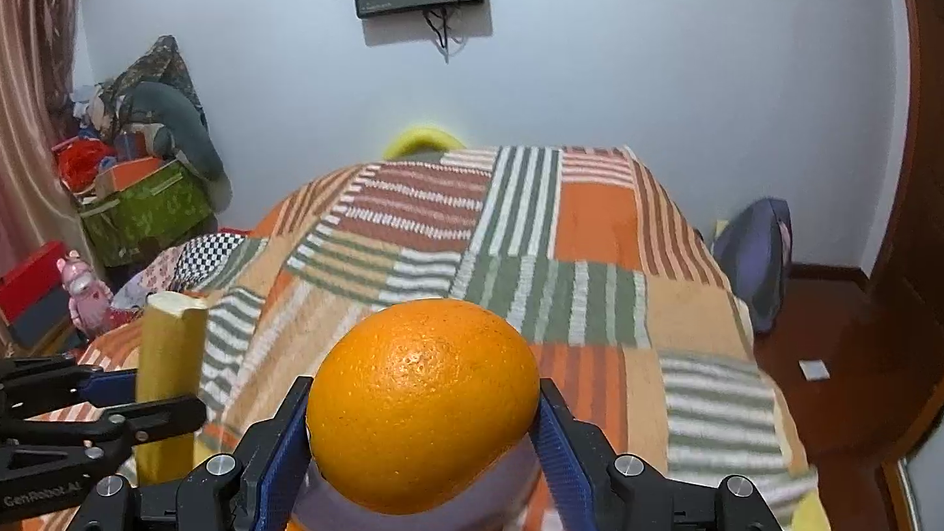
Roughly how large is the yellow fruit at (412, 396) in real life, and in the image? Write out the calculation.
True size ≈ 4.8 cm
Edge pixels: (352, 329), (481, 472)
Size in the image = √((481 - 352)² + (472 - 329)²) = 193 px
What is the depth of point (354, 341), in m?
0.101
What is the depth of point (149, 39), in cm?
118.8
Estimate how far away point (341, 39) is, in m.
1.135
